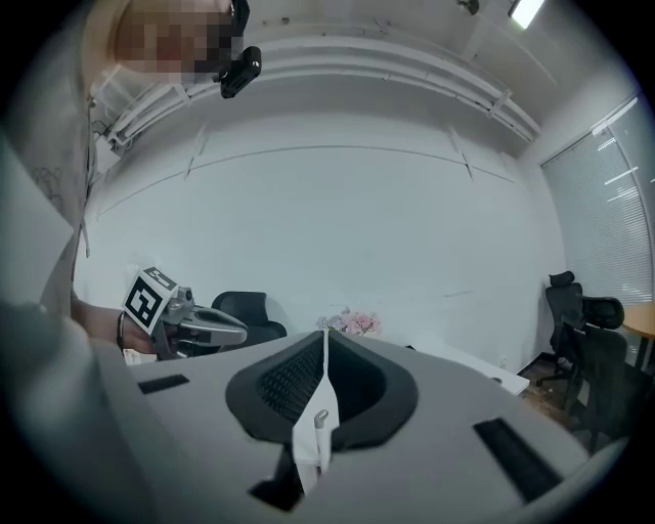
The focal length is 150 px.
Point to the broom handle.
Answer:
[319, 434]

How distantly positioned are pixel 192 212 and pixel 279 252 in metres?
0.72

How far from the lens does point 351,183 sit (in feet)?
2.86

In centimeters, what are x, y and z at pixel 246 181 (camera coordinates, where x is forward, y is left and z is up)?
(85.7, 52.8, 50.5)

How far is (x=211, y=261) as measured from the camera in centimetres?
80.0

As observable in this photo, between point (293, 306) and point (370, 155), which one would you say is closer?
point (293, 306)

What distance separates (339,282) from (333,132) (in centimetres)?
103.8

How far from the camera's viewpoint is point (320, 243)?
828mm

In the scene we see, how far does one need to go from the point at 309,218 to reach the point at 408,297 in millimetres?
711

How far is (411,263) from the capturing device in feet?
2.71

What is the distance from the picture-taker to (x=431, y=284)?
2.655 feet

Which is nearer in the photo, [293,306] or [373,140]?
[293,306]

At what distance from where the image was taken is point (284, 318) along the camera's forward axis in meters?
0.78

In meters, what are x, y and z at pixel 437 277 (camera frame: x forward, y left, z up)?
(0.813, -0.648, -0.103)

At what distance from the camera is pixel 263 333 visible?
669mm

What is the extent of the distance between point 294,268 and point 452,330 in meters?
1.03

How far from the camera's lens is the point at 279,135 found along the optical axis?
905 millimetres
